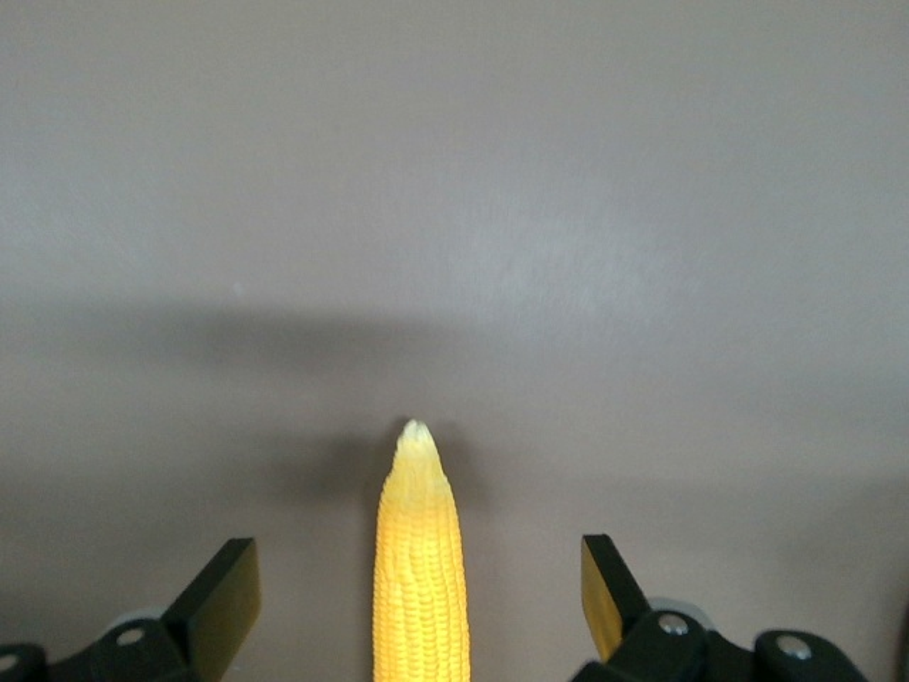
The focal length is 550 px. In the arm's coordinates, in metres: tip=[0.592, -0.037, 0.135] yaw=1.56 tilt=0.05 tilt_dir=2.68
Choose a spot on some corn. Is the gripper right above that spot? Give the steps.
Corn: at (421, 569)
Going straight down, the gripper lands at: (429, 454)
Gap right in the picture ≈ -0.003 m
Gap up in the picture ≈ -0.048 m
Picture right, in the arm's axes = (cos(yaw), sin(yaw)) = (cos(1.56), sin(1.56)) = (0.011, 1.000)
Picture up, in the arm's axes = (-sin(yaw), cos(yaw)) = (-1.000, 0.011)
Move = gap right × picture right + gap up × picture up = -0.003 × (0.011, 1.000) + (-0.048) × (-1.000, 0.011) = (0.048, -0.004) m
Target = tip + move = (0.592, -0.037) + (0.048, -0.004) = (0.640, -0.041) m
Distance to move = √(0.048² + (-0.004)²) = 0.048 m
Lined up (within 0.02 m)? 0.048 ≥ 0.02, so no
